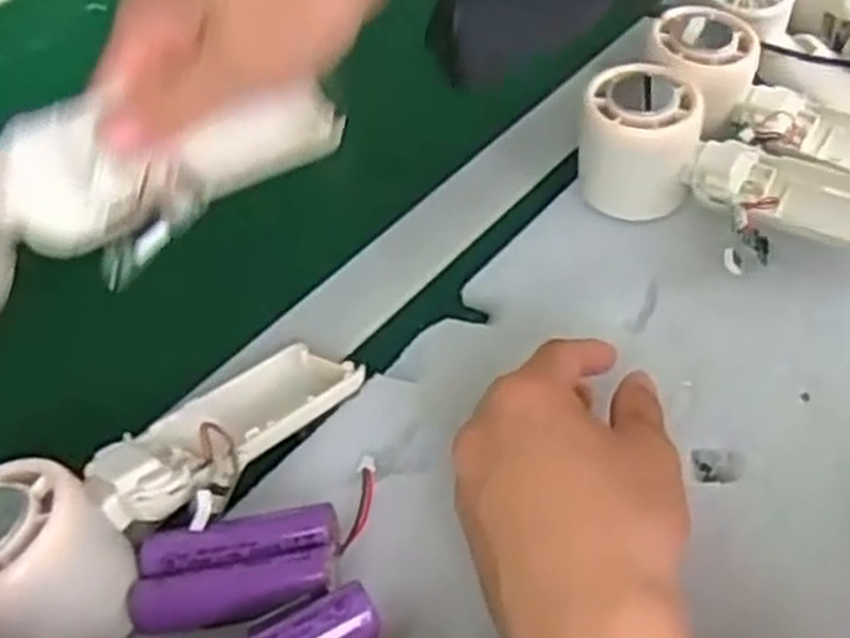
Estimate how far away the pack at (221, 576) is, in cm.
32.9
